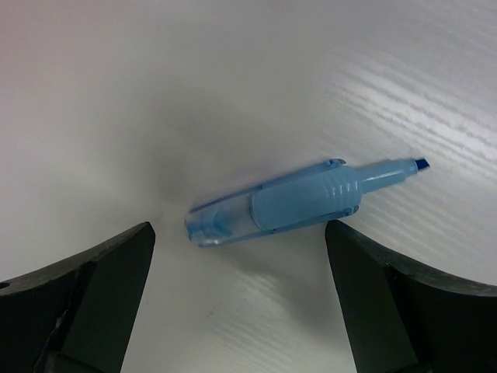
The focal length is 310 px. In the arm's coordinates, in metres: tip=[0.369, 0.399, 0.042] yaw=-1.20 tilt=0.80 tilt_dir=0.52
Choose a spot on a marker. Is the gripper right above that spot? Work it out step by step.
Marker: pixel (321, 192)
Where the gripper would land: (239, 228)
Error right in the image ~ 0.039 m
Error up in the image ~ 0.019 m
Image right, in the arm's axes = (cos(yaw), sin(yaw)) = (cos(-1.20), sin(-1.20)) = (0.362, -0.932)
Image up, in the arm's axes = (-sin(yaw), cos(yaw)) = (0.932, 0.362)
Move = error right * image right + error up * image up = 0.039 * (0.362, -0.932) + 0.019 * (0.932, 0.362) = (0.032, -0.029) m
New position = tip + move = (0.369, 0.399) + (0.032, -0.029) = (0.401, 0.370) m
Length of the move = sqrt(0.032**2 + (-0.029)**2) = 0.043 m
Lined up (within 0.02 m)? 0.043 >= 0.02, so no
